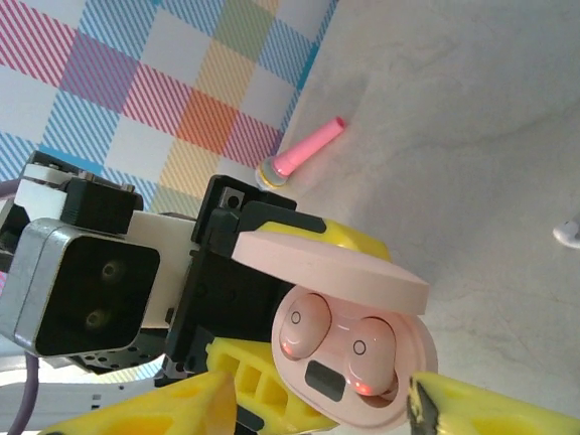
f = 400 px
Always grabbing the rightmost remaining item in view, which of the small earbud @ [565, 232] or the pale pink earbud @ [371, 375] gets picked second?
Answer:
the pale pink earbud
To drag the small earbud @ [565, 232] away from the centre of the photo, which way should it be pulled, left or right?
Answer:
right
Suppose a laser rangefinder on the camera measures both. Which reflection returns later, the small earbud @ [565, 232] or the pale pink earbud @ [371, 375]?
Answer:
the small earbud
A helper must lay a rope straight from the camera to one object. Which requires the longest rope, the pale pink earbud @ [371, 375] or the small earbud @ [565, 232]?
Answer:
the small earbud
